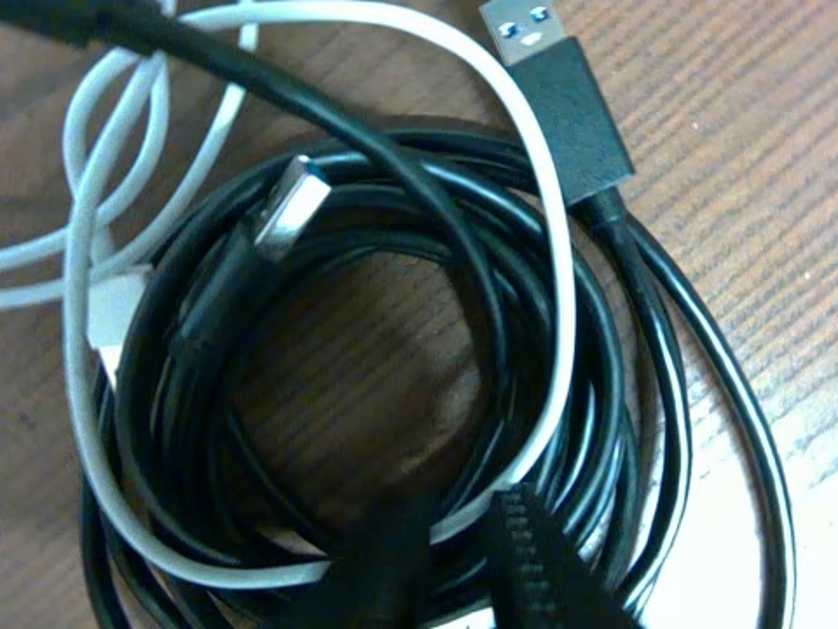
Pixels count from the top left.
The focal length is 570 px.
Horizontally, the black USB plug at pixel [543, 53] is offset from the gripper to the right.
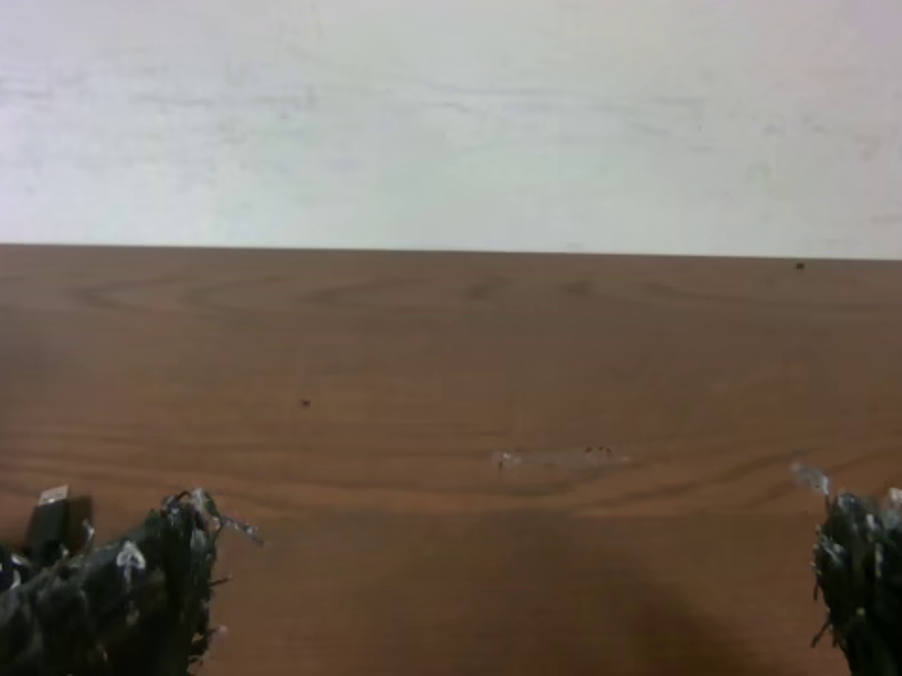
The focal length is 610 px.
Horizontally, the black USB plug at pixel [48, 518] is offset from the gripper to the left.
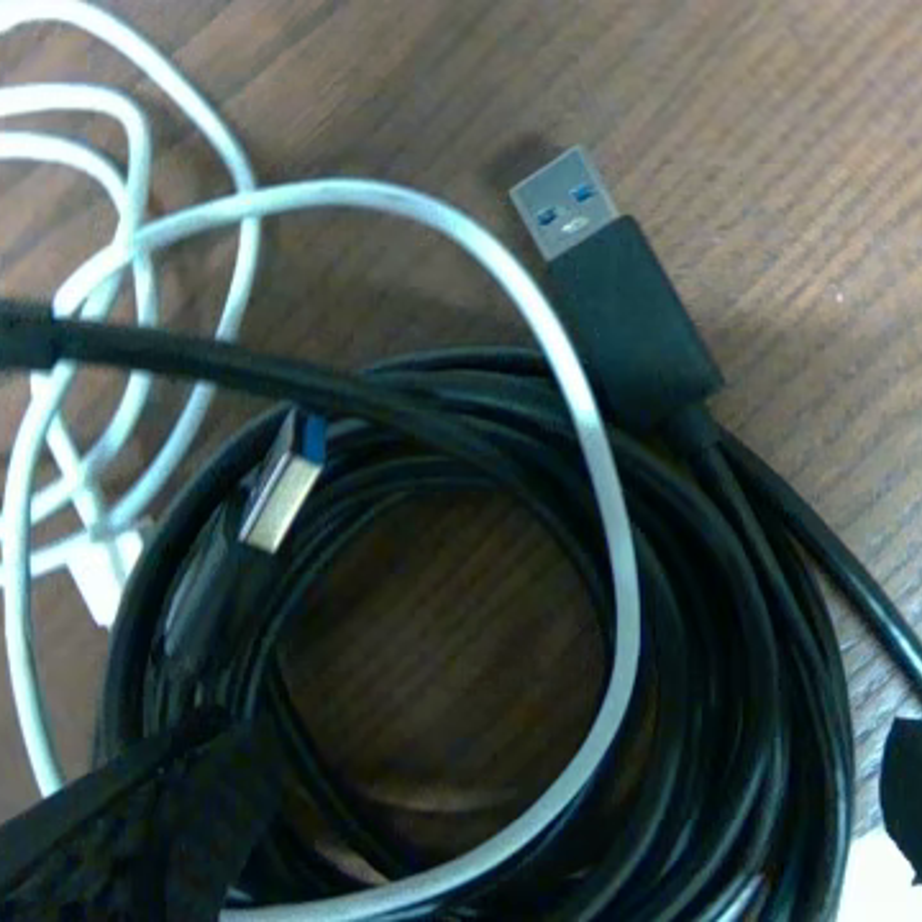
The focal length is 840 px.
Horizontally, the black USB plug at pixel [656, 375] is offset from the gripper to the right.
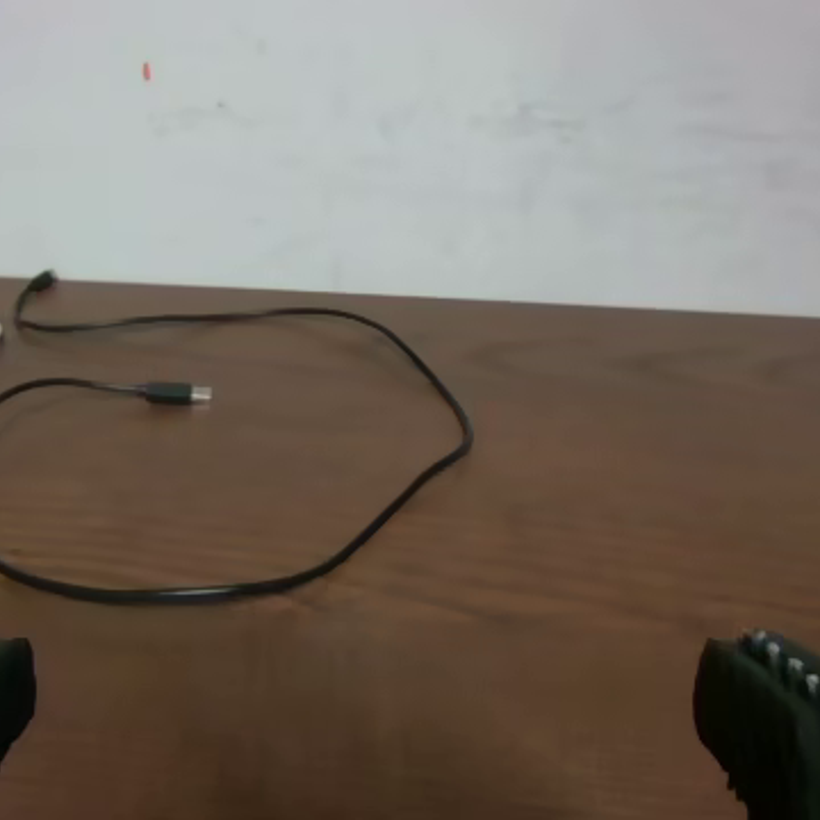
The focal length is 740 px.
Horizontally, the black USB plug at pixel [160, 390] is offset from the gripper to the left.
